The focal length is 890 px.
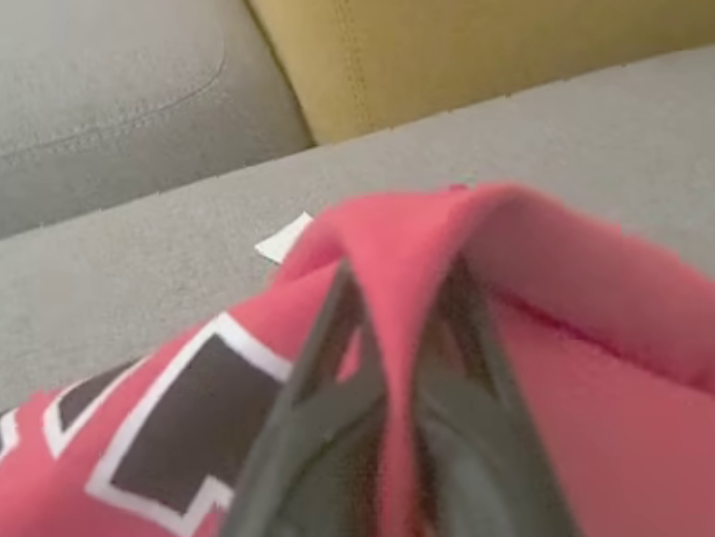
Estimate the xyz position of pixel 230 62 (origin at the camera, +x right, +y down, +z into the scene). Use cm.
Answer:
(-8.4, -13.7, 58.4)

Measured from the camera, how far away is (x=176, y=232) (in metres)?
0.353

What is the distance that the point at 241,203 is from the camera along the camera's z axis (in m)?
0.363

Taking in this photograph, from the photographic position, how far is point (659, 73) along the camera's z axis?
0.410 meters

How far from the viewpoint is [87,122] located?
533 millimetres

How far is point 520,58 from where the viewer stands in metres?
0.499

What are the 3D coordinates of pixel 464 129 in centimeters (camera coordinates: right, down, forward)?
(4.8, -6.2, 39.1)

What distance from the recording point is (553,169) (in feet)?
1.129

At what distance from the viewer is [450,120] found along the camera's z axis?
1.327ft

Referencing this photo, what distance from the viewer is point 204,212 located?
363 millimetres

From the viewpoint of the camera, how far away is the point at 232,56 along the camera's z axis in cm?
58.6
